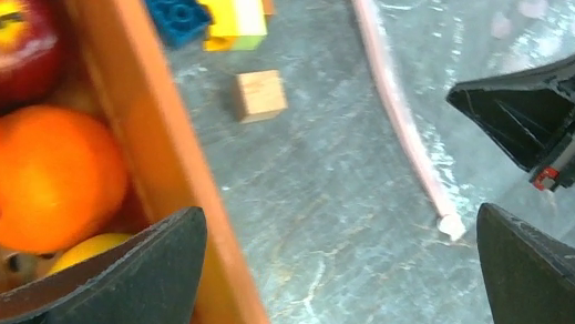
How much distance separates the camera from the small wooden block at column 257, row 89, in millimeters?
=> Depth: 340 millimeters.
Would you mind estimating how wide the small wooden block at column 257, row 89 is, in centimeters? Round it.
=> Somewhere near 3 centimeters.
